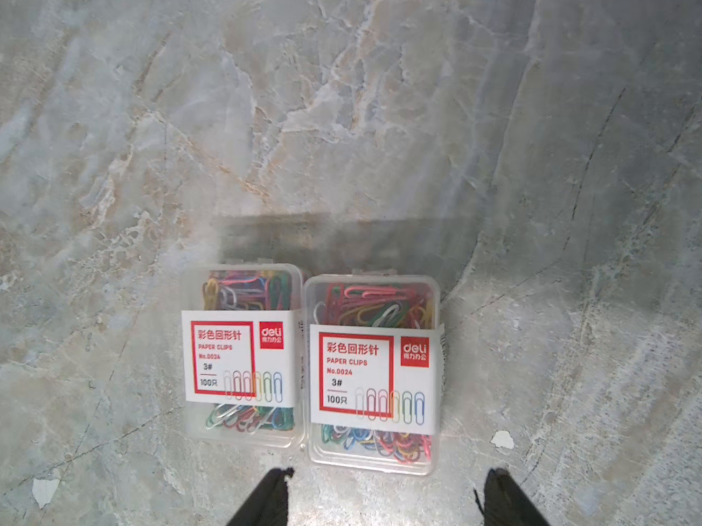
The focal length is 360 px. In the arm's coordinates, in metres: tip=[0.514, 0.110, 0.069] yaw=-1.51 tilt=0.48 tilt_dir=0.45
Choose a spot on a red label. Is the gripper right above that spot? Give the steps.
Red label: at (412, 345)
Going straight down, the gripper lands at: (401, 433)
Gap right in the image ≈ 0.004 m
Gap up in the image ≈ 0.031 m
Image right, in the arm's axes = (cos(yaw), sin(yaw)) = (cos(-1.51), sin(-1.51)) = (0.061, -0.998)
Image up, in the arm's axes = (-sin(yaw), cos(yaw)) = (0.998, 0.061)
Move = gap right · image right + gap up · image up = 0.004 · (0.061, -0.998) + 0.031 · (0.998, 0.061) = (0.031, -0.002) m
New position = tip + move = (0.514, 0.110) + (0.031, -0.002) = (0.545, 0.108) m
Distance to move = √(0.031² + (-0.002)²) = 0.031 m
Lined up (within 0.02 m)? 0.031 ≥ 0.02, so no
